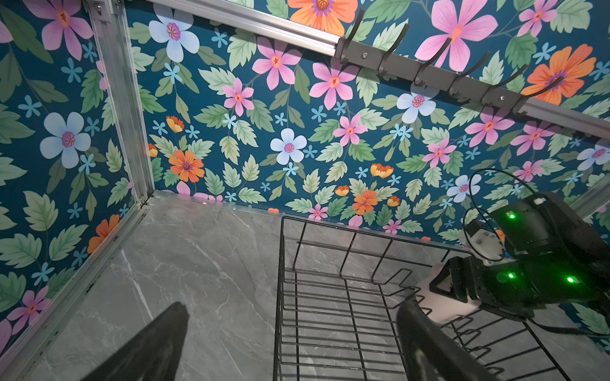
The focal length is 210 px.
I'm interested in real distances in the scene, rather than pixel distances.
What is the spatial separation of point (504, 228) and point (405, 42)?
0.336 meters

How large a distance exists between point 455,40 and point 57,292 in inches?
33.34

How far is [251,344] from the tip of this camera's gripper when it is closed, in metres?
0.323

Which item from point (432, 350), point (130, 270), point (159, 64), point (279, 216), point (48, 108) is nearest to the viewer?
point (432, 350)

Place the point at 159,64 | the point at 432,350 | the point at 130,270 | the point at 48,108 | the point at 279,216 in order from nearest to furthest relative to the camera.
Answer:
the point at 432,350 < the point at 48,108 < the point at 130,270 < the point at 159,64 < the point at 279,216

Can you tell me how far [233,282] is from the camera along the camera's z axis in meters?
0.422

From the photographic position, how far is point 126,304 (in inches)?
13.84

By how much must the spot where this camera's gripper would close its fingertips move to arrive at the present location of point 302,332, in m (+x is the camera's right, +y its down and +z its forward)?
(0.018, 0.183, 0.288)

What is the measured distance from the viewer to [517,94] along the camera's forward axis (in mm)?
415

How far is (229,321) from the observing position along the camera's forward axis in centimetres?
36.9

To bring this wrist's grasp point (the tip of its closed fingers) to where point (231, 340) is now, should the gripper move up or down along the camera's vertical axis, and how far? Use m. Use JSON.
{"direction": "down", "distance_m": 0.175}

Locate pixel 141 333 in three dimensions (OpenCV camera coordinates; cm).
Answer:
(-5.3, 4.6, 7.5)

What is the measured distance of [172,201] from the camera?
1.780ft

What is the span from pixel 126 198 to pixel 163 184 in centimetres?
8.8

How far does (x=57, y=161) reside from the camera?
34.6cm

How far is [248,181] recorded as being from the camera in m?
0.575

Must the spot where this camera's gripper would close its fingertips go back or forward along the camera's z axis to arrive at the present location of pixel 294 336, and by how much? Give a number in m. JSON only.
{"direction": "forward", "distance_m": 0.279}

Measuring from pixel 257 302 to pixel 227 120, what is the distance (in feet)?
1.200

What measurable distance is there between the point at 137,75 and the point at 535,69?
796 millimetres

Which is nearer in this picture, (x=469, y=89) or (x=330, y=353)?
(x=330, y=353)

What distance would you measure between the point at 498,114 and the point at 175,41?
2.273 ft

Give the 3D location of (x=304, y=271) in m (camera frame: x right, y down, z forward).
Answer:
(0.025, 0.165, 0.480)

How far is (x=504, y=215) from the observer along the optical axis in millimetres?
292

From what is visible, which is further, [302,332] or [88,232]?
[88,232]

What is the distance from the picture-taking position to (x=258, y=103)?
0.464 m

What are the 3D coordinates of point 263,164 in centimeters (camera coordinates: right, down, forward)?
(-7.7, -6.9, 54.7)

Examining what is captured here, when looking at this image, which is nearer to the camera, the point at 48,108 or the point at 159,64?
the point at 48,108
